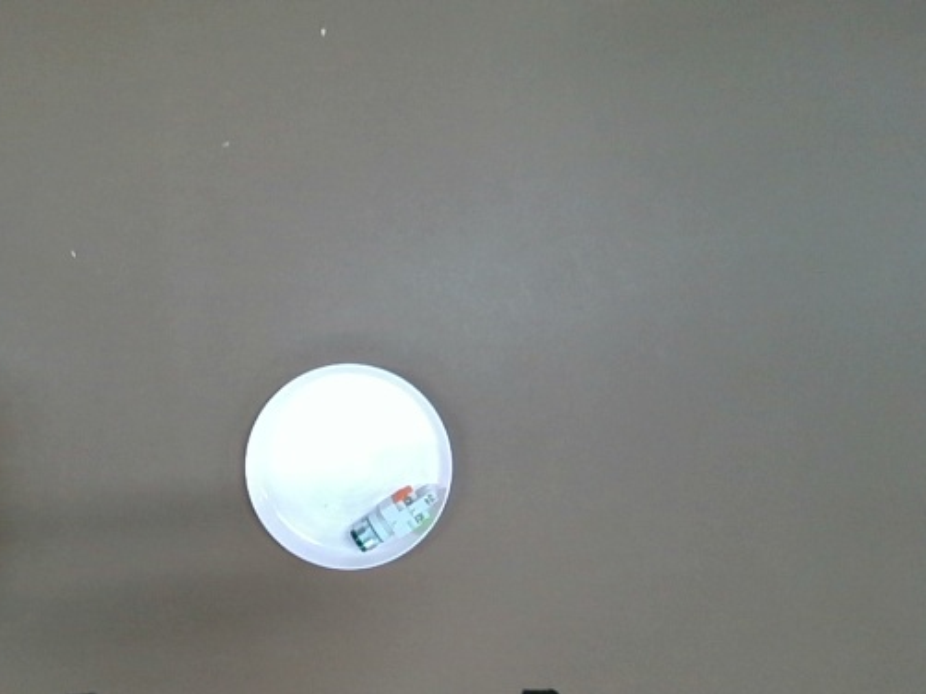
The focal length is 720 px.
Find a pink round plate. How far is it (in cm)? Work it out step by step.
Pixel: (327, 462)
Edges: (244, 466), (452, 466)
Apparent span = 452 - 244 = 208 px
Physical span ~ 18.7 cm
Distance from the camera = focal length * physical span / apparent span = 720 * 18.7 / 208 = 64.7 cm
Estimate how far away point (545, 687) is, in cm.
67.3
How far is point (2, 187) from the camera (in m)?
0.630
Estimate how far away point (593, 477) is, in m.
0.654
